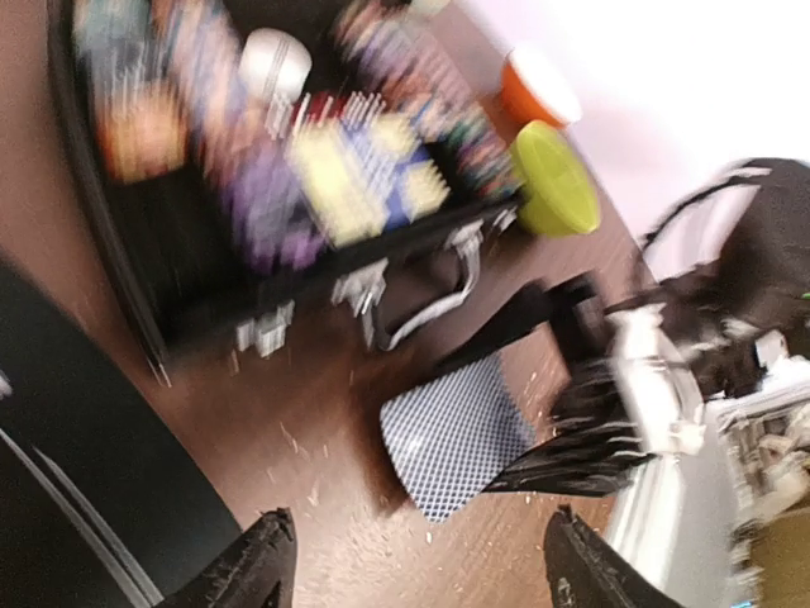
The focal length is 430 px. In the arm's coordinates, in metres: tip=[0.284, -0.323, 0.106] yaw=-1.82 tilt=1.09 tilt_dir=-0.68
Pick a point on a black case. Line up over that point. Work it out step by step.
Black case: pixel (186, 290)
Going straight down, the gripper lands at: (283, 525)
Gap right in the image ≈ -0.059 m
Gap up in the image ≈ 0.086 m
Image right, in the arm's axes = (cos(yaw), sin(yaw)) = (cos(-1.82), sin(-1.82)) = (-0.247, -0.969)
Image up, in the arm's axes = (-sin(yaw), cos(yaw)) = (0.969, -0.247)
Move = gap right · image right + gap up · image up = -0.059 · (-0.247, -0.969) + 0.086 · (0.969, -0.247) = (0.098, 0.036) m
Target = tip + move = (0.284, -0.323) + (0.098, 0.036) = (0.382, -0.287) m
Distance to move = √(0.098² + 0.036²) = 0.104 m
Already lined up (within 0.02 m)? 0.104 ≥ 0.02, so no
